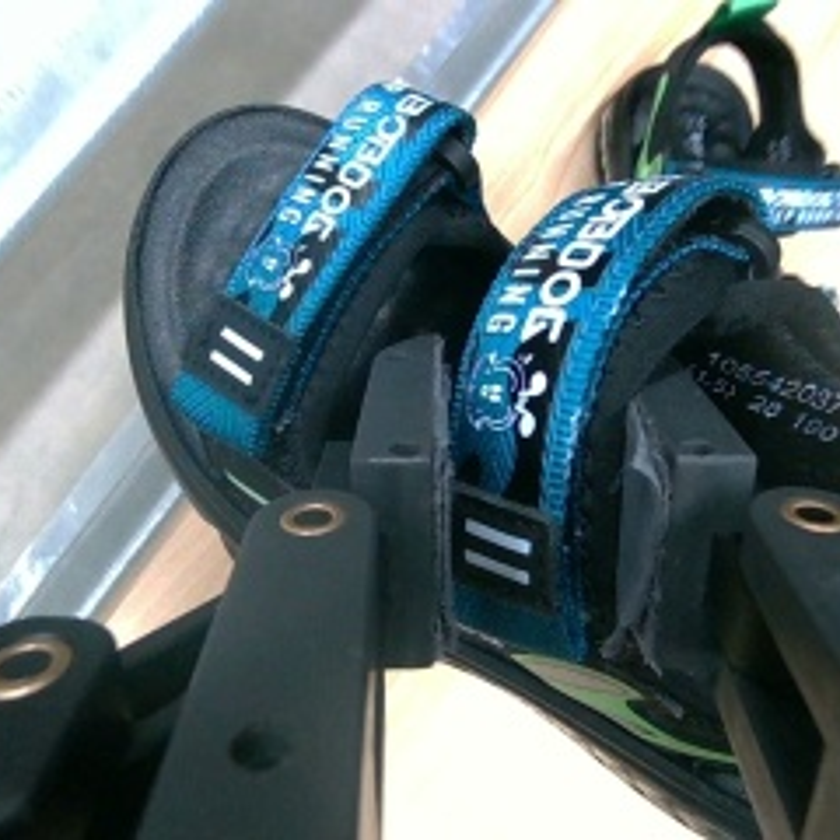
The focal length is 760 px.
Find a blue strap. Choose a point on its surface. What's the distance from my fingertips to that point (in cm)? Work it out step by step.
Where the fingertips would meet: pixel (499, 387), depth ≈ 10.8 cm
Blue strap: pixel (348, 201), depth ≈ 12.1 cm
Ahead = object depth - fingertip depth = 12.1 - 10.8 = 1.3 cm
Right of the fingertips ≈ -2.3 cm
Down from the fingertips ≈ -3.0 cm
Total distance = √(ahead² + right² + down²) = √(1.3² + (-2.3)² + (-3.0)²) = 4.0 cm
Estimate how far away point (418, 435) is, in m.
0.090
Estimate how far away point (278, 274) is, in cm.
12.0
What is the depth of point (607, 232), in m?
0.101
